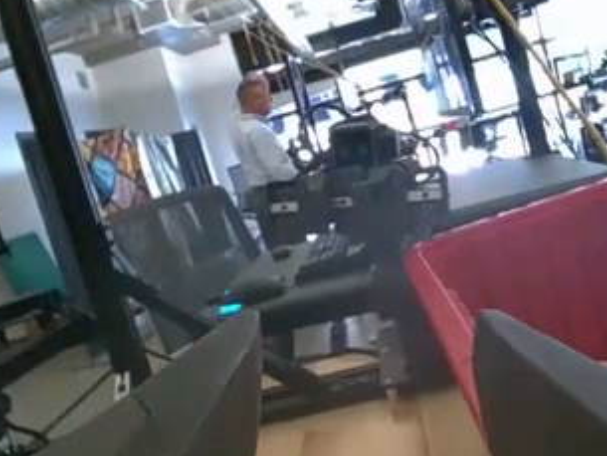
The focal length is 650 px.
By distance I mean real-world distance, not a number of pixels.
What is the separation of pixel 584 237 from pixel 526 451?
54.1cm

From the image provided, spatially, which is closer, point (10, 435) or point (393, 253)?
point (393, 253)

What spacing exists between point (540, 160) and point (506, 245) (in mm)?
882

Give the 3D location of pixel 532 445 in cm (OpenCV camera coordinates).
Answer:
(3.1, 2.9, 8.7)

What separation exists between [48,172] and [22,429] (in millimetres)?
365

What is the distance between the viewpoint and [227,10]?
5128mm

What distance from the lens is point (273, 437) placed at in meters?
0.775

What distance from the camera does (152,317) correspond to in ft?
2.839

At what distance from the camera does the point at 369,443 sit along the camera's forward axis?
69.1 cm

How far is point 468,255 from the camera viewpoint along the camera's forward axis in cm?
58.7

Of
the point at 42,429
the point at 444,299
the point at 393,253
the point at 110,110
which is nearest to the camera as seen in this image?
the point at 444,299

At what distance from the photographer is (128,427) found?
0.067m

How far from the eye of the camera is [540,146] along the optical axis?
1.490 metres

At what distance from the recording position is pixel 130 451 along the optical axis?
6.2 cm

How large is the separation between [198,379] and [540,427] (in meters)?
0.045

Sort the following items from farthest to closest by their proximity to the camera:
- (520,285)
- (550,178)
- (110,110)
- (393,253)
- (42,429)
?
(110,110) → (550,178) → (42,429) → (393,253) → (520,285)

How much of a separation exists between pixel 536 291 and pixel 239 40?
4.909 meters

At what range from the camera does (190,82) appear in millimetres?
5163

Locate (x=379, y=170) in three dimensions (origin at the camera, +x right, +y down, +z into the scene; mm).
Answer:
(74, -57, 632)

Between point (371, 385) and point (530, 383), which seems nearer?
point (530, 383)

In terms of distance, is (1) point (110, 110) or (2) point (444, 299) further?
(1) point (110, 110)

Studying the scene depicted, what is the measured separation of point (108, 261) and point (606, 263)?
568 mm

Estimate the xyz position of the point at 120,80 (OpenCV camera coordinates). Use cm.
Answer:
(-143.5, -115.8, 509.4)
